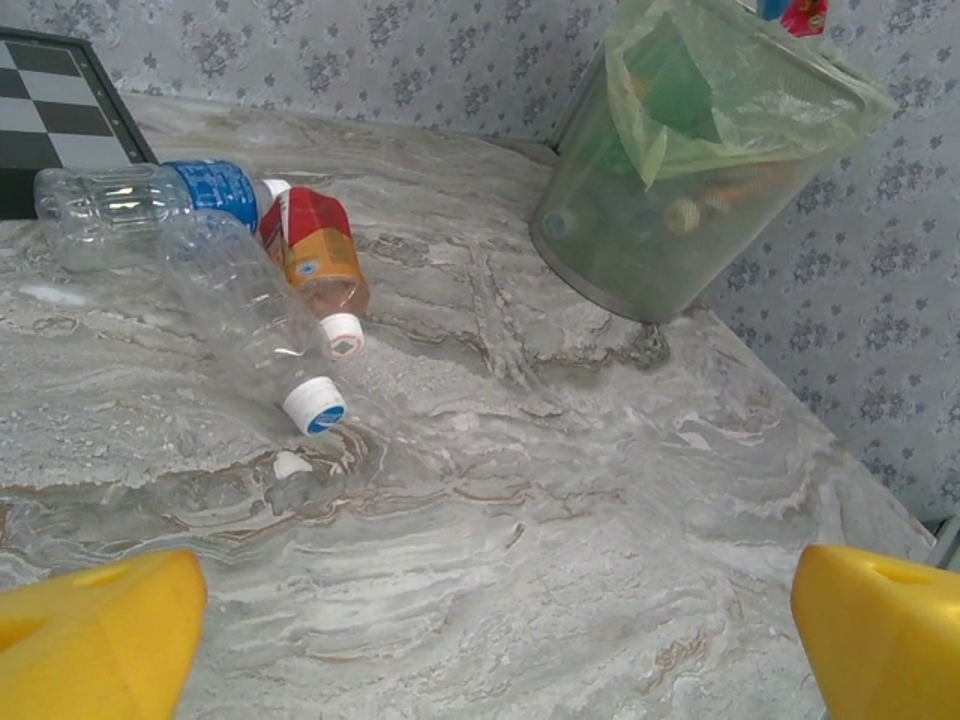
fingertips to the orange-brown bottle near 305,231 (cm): 36
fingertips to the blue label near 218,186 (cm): 39
